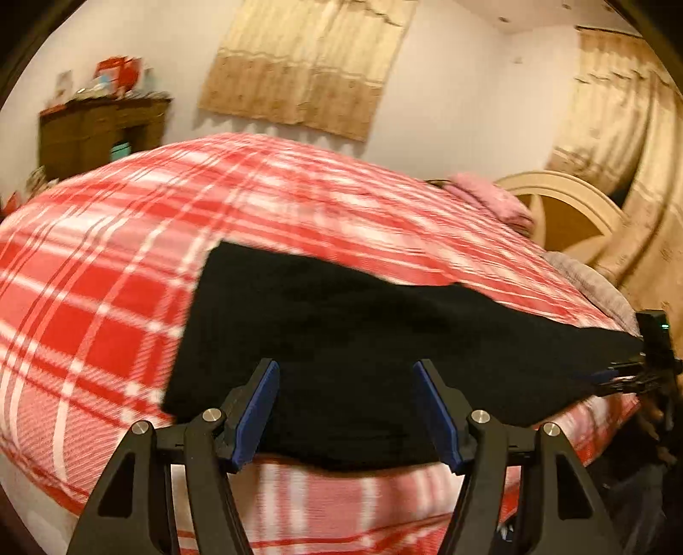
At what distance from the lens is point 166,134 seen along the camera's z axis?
5.373ft

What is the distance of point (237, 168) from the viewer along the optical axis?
0.415 m

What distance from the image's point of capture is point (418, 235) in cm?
42.6

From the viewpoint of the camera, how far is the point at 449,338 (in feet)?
0.647

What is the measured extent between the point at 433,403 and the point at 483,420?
0.067ft

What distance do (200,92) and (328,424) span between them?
2.587 m

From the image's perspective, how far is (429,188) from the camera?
4.239ft

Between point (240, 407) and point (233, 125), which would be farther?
point (233, 125)

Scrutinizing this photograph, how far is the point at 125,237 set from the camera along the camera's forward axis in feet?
0.481

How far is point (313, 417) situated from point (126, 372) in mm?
97

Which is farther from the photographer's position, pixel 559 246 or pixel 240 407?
pixel 559 246

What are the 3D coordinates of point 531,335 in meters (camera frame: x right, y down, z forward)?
(0.232, 0.050, 0.264)

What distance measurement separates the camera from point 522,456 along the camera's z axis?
5.7cm

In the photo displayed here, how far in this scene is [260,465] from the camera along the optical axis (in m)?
0.096

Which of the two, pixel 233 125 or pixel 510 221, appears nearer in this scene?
pixel 510 221

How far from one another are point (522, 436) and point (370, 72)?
8.126 ft

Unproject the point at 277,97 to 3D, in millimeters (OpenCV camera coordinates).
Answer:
(-543, -1607, 1655)

